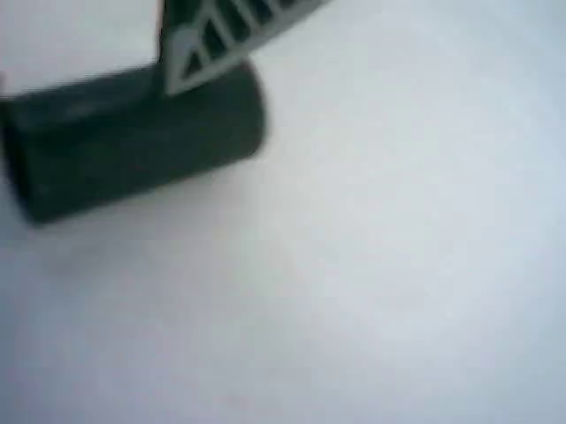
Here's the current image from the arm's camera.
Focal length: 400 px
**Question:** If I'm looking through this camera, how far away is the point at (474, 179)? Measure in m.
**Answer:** I'd say 0.154m.

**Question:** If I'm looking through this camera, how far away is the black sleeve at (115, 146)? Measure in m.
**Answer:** I'd say 0.106m.

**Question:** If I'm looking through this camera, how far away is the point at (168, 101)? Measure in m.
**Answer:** I'd say 0.110m.

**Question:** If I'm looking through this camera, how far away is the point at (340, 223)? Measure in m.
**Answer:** I'd say 0.165m.

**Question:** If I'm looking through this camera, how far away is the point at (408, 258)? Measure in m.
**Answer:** I'd say 0.171m.

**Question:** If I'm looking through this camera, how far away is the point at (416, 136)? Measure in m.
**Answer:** I'd say 0.149m.

